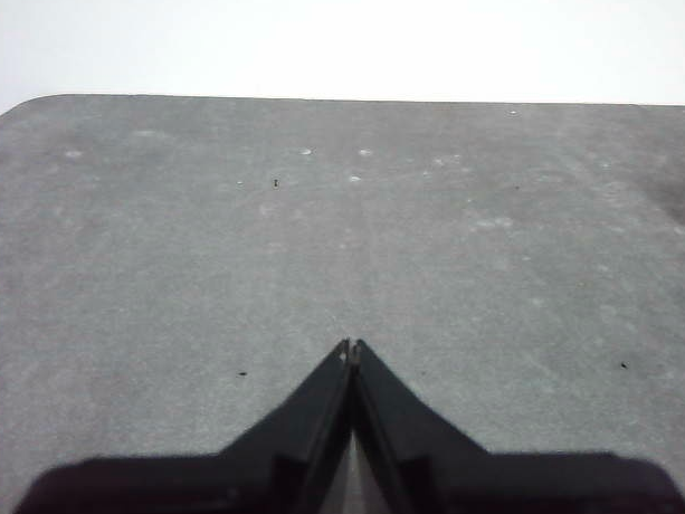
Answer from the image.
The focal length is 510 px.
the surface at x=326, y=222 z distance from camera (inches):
17
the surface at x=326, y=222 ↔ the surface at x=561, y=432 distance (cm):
24
